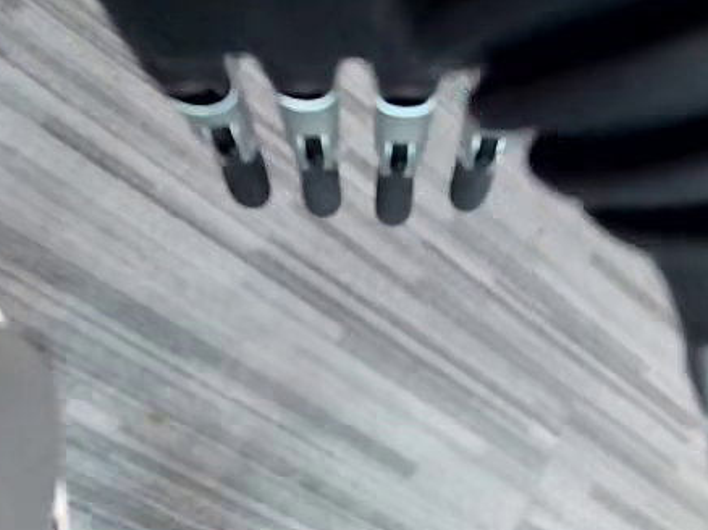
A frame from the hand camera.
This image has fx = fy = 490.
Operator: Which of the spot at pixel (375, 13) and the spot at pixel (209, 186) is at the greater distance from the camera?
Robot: The spot at pixel (209, 186)
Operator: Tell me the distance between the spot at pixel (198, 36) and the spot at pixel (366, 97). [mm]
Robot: 662 millimetres
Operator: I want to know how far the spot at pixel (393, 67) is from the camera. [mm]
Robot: 119 millimetres
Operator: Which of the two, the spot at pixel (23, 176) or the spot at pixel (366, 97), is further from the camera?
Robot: The spot at pixel (366, 97)
